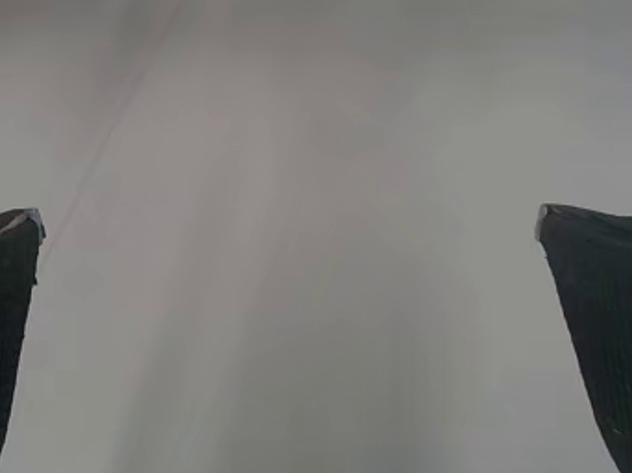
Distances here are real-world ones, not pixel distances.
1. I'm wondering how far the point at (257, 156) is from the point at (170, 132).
approximately 0.050 meters
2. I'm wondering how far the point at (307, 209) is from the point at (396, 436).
approximately 0.106 meters
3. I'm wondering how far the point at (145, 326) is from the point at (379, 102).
approximately 0.154 meters
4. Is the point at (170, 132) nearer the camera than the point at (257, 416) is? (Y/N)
N
